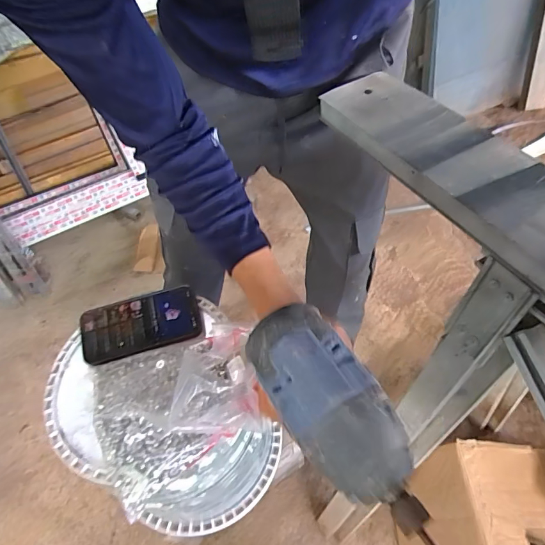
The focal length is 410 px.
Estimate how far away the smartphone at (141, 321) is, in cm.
56.3
